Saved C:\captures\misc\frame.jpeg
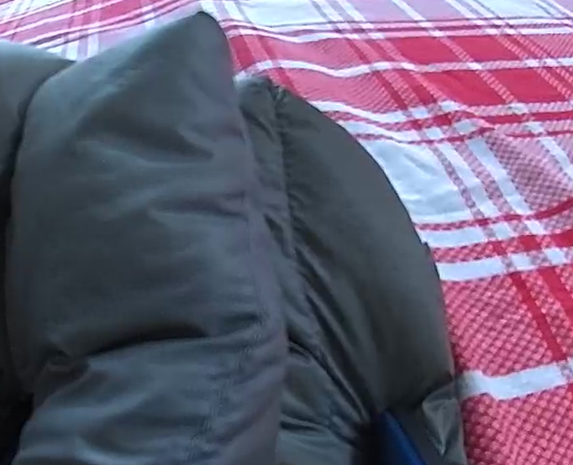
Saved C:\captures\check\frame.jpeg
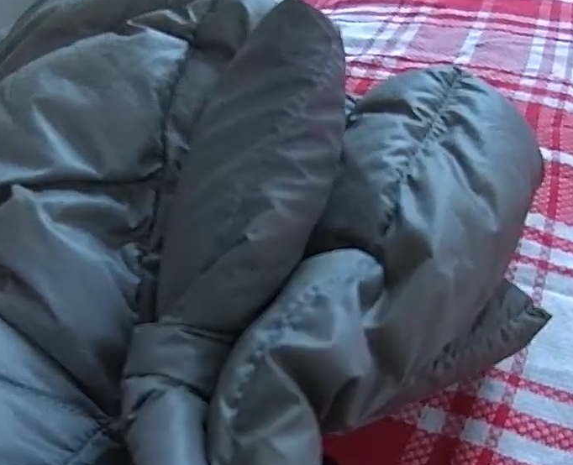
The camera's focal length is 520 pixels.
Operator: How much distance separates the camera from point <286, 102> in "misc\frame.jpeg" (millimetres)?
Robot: 113 mm
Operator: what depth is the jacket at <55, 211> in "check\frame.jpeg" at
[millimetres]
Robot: 121 mm
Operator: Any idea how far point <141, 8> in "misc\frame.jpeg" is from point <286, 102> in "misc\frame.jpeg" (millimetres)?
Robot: 260 mm
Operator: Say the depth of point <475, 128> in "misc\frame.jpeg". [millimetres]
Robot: 200 mm
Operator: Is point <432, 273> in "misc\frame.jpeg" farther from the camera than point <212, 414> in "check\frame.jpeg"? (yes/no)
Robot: yes
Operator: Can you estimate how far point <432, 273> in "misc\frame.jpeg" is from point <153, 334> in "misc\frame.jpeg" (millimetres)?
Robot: 65 mm
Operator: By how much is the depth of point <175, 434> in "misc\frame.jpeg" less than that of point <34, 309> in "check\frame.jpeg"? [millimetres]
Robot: 38 mm
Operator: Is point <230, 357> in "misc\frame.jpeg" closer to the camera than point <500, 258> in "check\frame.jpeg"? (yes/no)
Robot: yes
